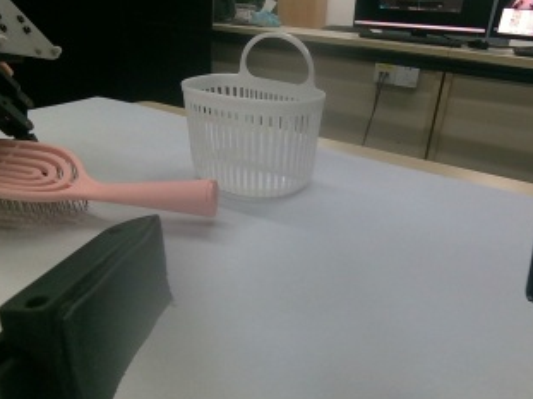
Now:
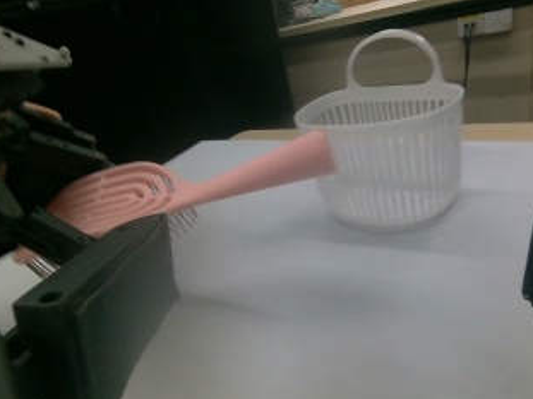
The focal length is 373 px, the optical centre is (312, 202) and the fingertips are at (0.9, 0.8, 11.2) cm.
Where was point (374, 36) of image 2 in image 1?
[268, 34]
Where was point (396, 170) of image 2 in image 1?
[256, 145]
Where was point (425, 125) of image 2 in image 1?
[284, 112]
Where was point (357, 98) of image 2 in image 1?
[245, 84]
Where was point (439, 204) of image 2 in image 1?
[287, 186]
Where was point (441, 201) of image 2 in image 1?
[289, 183]
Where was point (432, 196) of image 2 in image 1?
[282, 177]
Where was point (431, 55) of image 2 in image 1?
[309, 63]
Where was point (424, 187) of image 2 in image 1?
[277, 168]
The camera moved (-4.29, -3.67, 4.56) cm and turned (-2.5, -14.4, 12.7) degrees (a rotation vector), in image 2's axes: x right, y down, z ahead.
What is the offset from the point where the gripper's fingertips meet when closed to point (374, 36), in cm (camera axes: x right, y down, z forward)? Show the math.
Match in image 1: (268, 34)
Lens distortion: small
Corrected for the turn = (268, 34) rotated by (2.5, 14.4, -12.7) degrees = (323, 20)
Shift in x = 323 - 374 = -51 px
Pixels from centre = 323 - 312 = 11 px
Depth = (focal length · move right - pixels from centre · move ahead) / shift = (373 · (-4.29) - 11 · 4.56) / (-51) = (-1600.17 - 50.16) / (-51) = -1650.33 / (-51) = 32.4 cm
Right of the camera = (x - centre x) · depth / focal length = (374 - 312) · 32.4 / 373 = 5.4 cm
Down from the camera = (y - centre y) · depth / focal length = (36 - 202) · 32.4 / 373 = -14.4 cm
From the fingertips = (right, down, depth) - fingertips = (5.4, -14.4, 32.4) - (0.9, 0.8, 11.2) = (4.5, -15.2, 21.2) cm
Is that point where the fingertips would close? no
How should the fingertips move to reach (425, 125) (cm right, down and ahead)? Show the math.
Match in image 1: (284, 112)
Lens distortion: small
Corrected for the turn = (284, 112) rotated by (2.5, 14.4, -12.7) degrees = (356, 92)
Shift in x = 356 - 425 = -69 px
Pixels from centre = 356 - 312 = 44 px
Depth = (focal length · move right - pixels from centre · move ahead) / shift = (373 · (-4.29) - 44 · 4.56) / (-69) = (-1600.17 - 200.64) / (-69) = -1800.81 / (-69) = 26.1 cm
Right of the camera = (x - centre x) · depth / focal length = (425 - 312) · 26.1 / 373 = 7.9 cm
Down from the camera = (y - centre y) · depth / focal length = (125 - 202) · 26.1 / 373 = -5.4 cm
From the fingertips = (right, down, depth) - fingertips = (7.9, -5.4, 26.1) - (0.9, 0.8, 11.2) = (7.0, -6.2, 14.9) cm
Is that point where the fingertips would close? no
